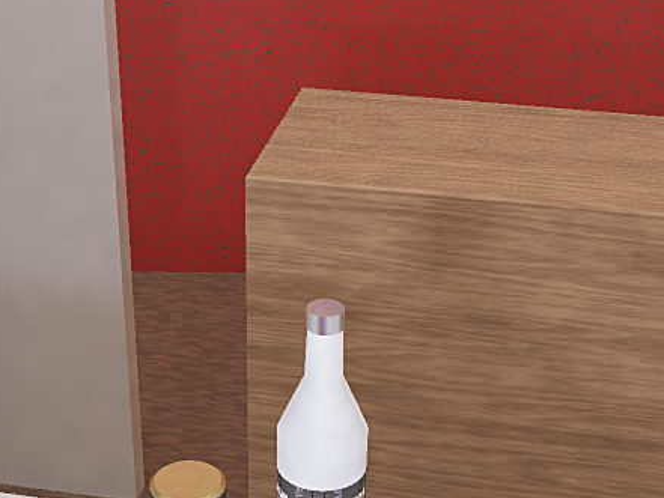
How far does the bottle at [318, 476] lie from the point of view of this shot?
3.3 ft
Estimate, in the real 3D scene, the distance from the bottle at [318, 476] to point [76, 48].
4.3 ft
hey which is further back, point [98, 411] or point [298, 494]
point [98, 411]
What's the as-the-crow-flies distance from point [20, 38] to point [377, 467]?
3.1 ft
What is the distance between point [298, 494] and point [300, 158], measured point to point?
3.1 ft
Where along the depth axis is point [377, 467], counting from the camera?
6.6 ft
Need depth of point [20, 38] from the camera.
7.0 ft
